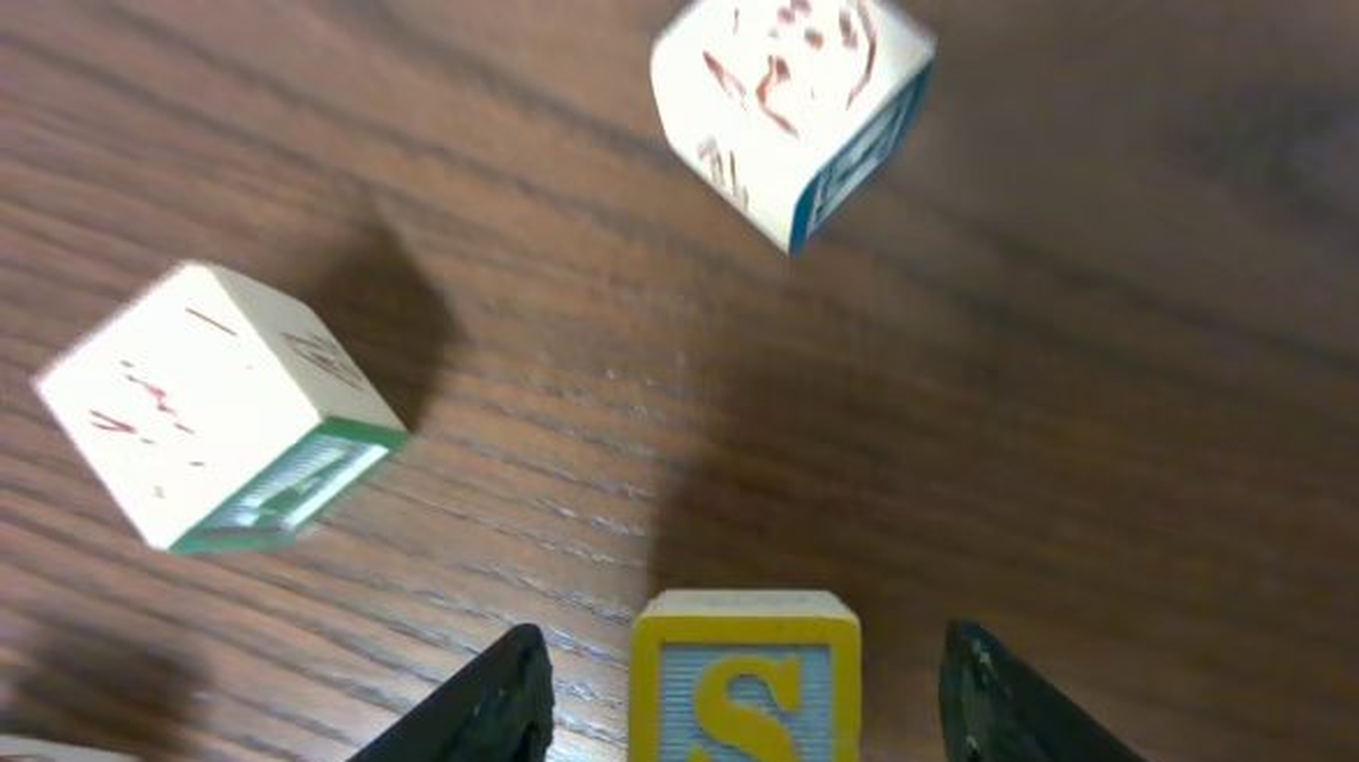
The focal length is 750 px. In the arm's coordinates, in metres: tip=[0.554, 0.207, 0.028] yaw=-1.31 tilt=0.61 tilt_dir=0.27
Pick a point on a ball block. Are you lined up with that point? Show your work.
Ball block: pixel (789, 77)
Going straight down, the gripper lands at: (731, 687)
Error right in the picture ~ 0.008 m
Error up in the picture ~ 0.084 m
Picture right, in the arm's axes = (cos(yaw), sin(yaw)) = (cos(-1.31), sin(-1.31)) = (0.258, -0.966)
Picture up, in the arm's axes = (-sin(yaw), cos(yaw)) = (0.966, 0.258)
Move = error right * picture right + error up * picture up = 0.008 * (0.258, -0.966) + 0.084 * (0.966, 0.258) = (0.083, 0.014) m
Target = tip + move = (0.554, 0.207) + (0.083, 0.014) = (0.637, 0.221) m
Distance to move = sqrt(0.083**2 + 0.014**2) = 0.084 m
Lined up (within 0.02 m)? 0.084 >= 0.02, so no
